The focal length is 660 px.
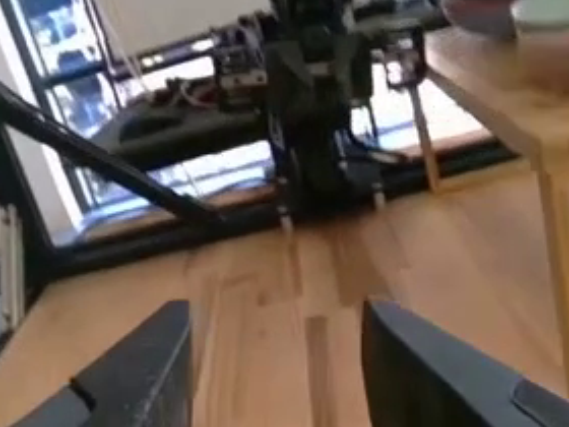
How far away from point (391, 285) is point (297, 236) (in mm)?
173

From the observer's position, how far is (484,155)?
765 millimetres

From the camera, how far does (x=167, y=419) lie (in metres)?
0.07

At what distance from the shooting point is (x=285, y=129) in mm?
743

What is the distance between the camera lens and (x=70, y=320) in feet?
2.23

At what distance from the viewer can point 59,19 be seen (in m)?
3.47

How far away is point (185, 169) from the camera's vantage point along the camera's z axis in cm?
112.1

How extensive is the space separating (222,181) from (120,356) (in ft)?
2.65

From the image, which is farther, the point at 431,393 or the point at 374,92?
the point at 374,92

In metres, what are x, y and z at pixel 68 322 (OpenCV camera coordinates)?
(-0.231, 0.116, 0.680)

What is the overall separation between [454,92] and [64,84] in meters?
3.44

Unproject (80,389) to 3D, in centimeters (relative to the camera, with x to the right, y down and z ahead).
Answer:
(-2.2, 1.9, 7.0)

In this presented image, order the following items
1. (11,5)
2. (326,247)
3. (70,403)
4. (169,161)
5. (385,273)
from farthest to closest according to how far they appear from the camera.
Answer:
(11,5) > (169,161) > (326,247) > (385,273) > (70,403)

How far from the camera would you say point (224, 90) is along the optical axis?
582 millimetres

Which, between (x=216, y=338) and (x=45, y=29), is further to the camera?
(x=45, y=29)

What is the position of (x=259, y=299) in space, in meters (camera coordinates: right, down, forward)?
(-0.025, 0.081, 0.620)

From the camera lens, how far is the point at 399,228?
2.263ft

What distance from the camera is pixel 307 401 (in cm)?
46.4

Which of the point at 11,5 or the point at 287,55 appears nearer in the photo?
the point at 287,55

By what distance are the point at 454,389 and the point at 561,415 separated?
0.036 ft

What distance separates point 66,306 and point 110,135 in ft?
1.72

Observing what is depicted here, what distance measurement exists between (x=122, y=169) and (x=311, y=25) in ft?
0.98

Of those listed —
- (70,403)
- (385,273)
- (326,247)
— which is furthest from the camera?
(326,247)
